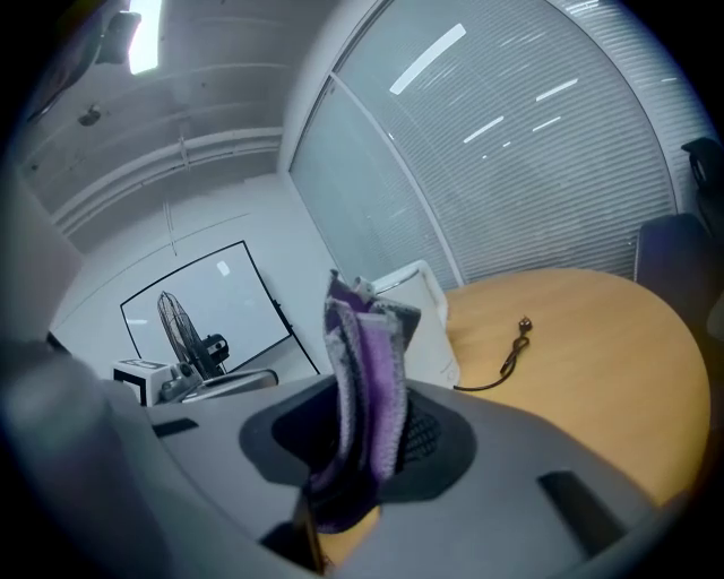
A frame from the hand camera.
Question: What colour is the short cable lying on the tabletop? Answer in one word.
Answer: Black

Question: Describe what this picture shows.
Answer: A wide fisheye view of an office room shows a grey device holding a folded cloth-like item, with a table, a fan, a framed board and glass panels with blinds around it.

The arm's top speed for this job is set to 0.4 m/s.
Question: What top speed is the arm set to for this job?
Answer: 0.4 m/s

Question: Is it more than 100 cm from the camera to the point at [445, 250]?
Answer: no

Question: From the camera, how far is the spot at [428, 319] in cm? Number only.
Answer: 28.6

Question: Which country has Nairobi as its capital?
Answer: Kenya

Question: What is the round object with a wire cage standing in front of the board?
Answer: It is an electric fan.

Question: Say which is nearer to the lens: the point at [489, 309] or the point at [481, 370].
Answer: point at [481, 370]

